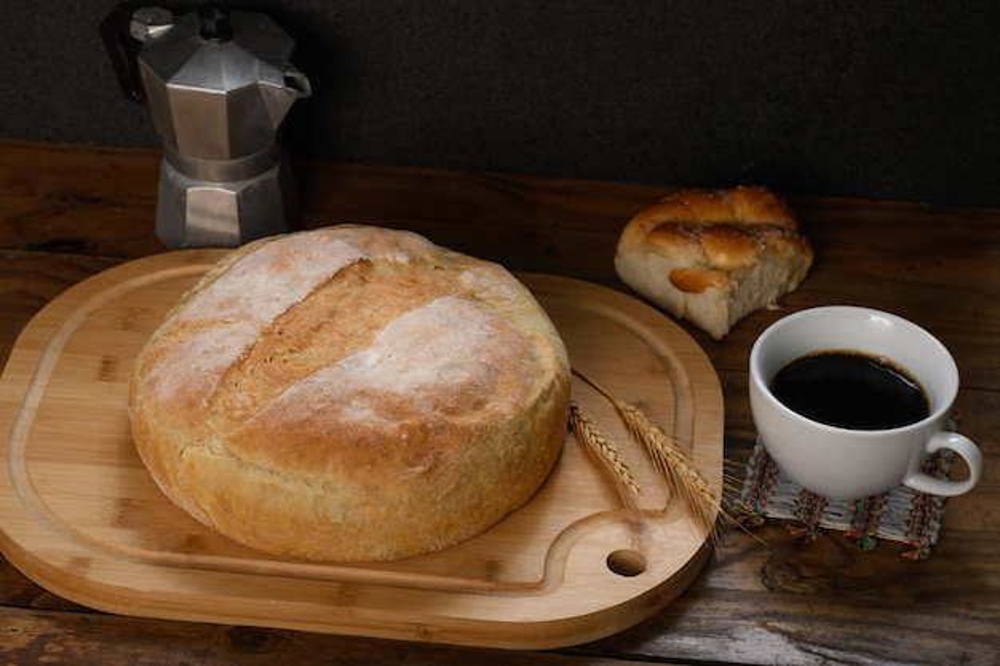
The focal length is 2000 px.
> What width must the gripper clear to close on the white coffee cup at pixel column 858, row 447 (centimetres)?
9.2 centimetres
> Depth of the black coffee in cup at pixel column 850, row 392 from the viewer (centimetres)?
96.2 centimetres
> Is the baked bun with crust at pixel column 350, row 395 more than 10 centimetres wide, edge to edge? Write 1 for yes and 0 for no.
1
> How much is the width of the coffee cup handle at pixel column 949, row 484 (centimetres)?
2.9 centimetres
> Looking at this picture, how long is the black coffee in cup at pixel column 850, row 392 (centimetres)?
7.6 centimetres
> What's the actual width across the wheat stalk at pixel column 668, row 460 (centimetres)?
1.6 centimetres
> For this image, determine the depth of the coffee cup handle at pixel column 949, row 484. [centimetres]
94.9 centimetres
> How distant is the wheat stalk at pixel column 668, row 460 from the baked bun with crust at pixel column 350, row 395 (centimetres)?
16.1 centimetres
